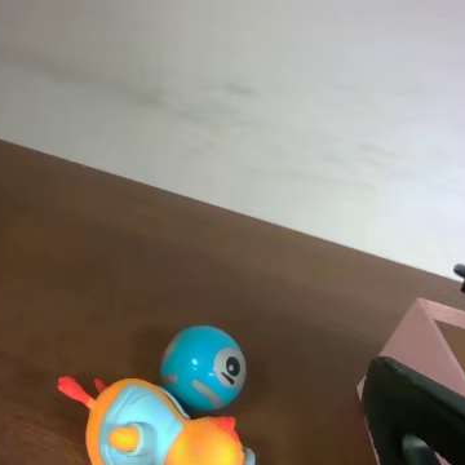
If an object sitting exactly at the photo's centre swapped places with the orange-and-blue duck toy, which way would the orange-and-blue duck toy move, right or left?
Answer:
right
In image coordinates where y increases downward, which object has the bigger y value: the blue ball or the orange-and-blue duck toy?
Answer:
the orange-and-blue duck toy
If detections are sorted by top-left-origin y in ascending order, which comes first, the orange-and-blue duck toy or the blue ball?
Answer:
the blue ball
Turning the photo upside down by flipping it top to bottom, on which side would the orange-and-blue duck toy appear, left or right?
Answer:
left
